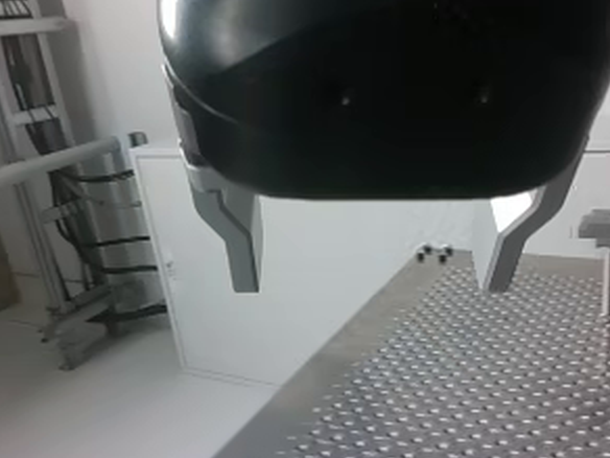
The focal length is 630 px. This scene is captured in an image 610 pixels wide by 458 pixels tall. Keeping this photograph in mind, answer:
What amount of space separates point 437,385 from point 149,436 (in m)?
1.300

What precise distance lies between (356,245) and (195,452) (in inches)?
25.89

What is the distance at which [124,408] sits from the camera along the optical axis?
5.911 ft

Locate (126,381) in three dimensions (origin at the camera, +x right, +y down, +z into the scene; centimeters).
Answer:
(-54.7, 46.8, 194.4)

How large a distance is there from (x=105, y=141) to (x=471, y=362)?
5.656ft

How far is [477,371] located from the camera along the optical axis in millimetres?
565

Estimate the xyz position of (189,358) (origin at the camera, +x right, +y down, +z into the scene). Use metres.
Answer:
(-0.347, 0.388, 1.893)

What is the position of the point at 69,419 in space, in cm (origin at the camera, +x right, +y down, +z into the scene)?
(-66.3, 53.7, 179.4)

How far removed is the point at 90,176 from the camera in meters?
2.124

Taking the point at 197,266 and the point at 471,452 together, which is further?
the point at 197,266

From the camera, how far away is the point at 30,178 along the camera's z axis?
184.8 cm

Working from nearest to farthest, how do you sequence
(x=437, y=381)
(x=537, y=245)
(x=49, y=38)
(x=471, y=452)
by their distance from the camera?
(x=471, y=452) → (x=437, y=381) → (x=537, y=245) → (x=49, y=38)

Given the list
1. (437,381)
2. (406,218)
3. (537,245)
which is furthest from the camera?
(406,218)

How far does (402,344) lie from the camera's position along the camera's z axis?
2.068 ft

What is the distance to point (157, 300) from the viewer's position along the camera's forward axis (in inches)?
86.88

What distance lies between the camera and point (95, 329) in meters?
2.213

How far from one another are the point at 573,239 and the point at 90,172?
1539mm

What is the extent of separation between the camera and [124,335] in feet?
7.394

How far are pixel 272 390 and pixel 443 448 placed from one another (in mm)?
1364

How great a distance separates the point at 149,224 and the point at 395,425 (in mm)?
1382

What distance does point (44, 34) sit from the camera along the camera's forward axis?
6.566ft

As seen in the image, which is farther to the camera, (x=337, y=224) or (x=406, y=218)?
(x=337, y=224)

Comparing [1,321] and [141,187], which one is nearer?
[141,187]
